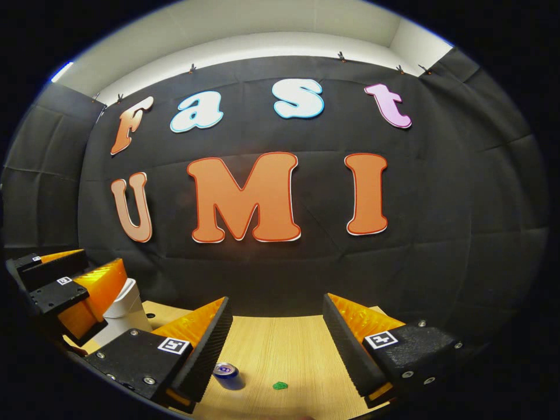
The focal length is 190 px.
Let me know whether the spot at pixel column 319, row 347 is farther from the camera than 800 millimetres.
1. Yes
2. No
2. No
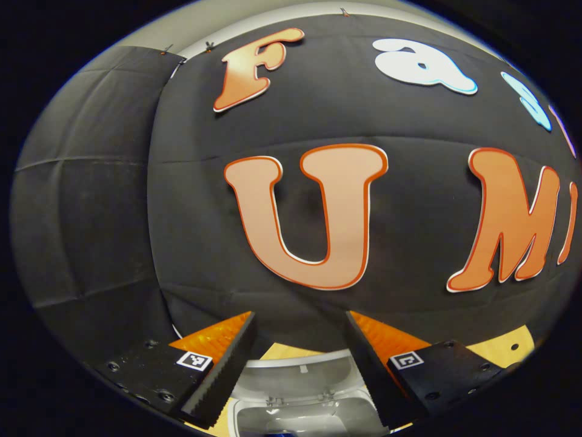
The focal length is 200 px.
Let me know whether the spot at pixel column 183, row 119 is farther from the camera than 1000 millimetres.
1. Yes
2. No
2. No
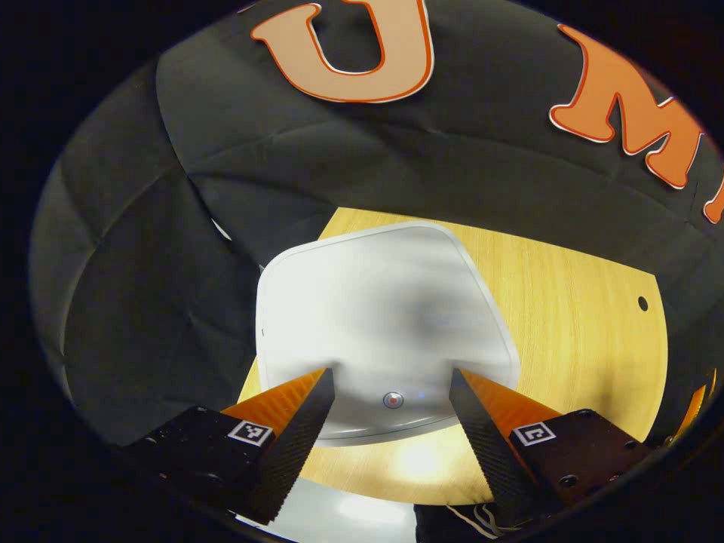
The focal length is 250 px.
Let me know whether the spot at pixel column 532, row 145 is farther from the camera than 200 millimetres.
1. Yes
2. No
1. Yes
